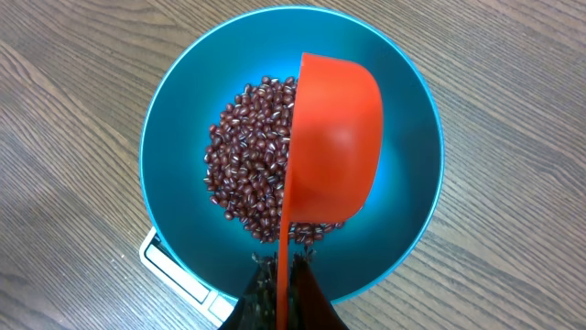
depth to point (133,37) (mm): 295
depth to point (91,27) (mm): 301
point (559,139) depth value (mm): 239
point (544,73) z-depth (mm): 246
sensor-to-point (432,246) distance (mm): 243
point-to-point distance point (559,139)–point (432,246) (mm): 135
